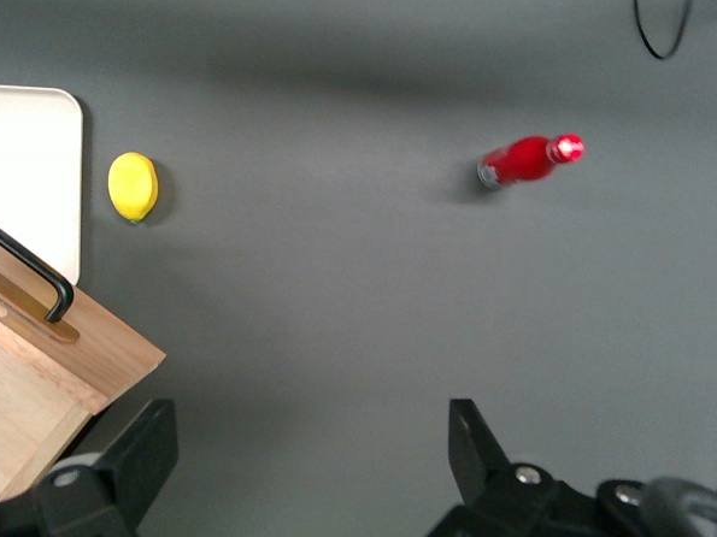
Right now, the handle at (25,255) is 29.6 centimetres from the gripper tips.
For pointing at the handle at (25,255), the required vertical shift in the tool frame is up.
